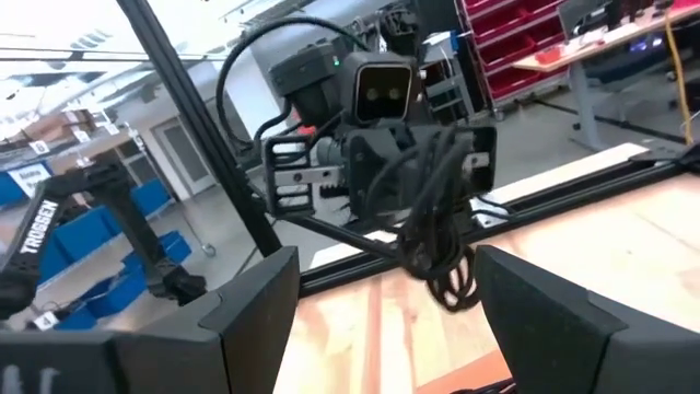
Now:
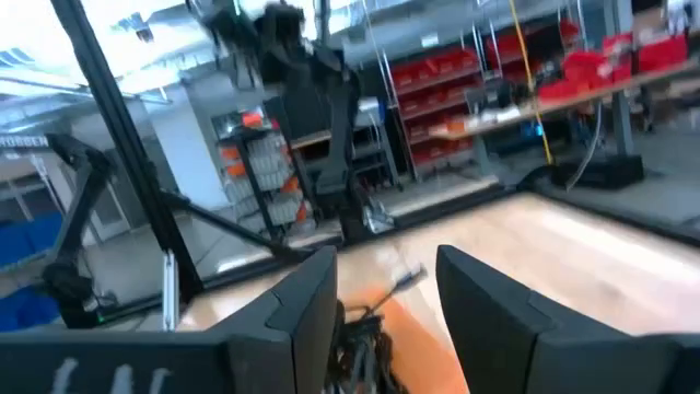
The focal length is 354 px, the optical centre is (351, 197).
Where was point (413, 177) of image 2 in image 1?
[492, 113]
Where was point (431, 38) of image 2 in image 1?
out of view
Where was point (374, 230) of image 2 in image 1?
[484, 224]
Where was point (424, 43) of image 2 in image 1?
out of view
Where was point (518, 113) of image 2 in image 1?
[635, 28]
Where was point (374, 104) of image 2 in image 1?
[446, 35]
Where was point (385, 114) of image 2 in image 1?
[458, 44]
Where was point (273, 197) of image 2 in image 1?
hidden
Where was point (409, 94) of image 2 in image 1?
[485, 16]
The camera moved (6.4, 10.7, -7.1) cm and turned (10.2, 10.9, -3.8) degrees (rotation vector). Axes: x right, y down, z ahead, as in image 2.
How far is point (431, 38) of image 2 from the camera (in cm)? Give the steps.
Same point in image 1: out of view, so can't triangulate
Depth ≈ 377.1 cm
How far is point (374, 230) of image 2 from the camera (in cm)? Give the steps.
Same point in image 1: (484, 224)
Lens distortion: small
Without the rotation = (484, 224) rotated by (-10.2, -10.9, 3.8) degrees = (410, 293)
Parallax in y = 293 - 230 = 63 px
Pixels from centre = 293 - 197 = 96 px
Depth = (focal length × move down - pixels from centre × move ahead) / parallax = (354 × 10.7 - 96 × (-7.1)) / 63 = (3787.8 - (-681.6)) / 63 = 4469.4 / 63 = 70.9 cm
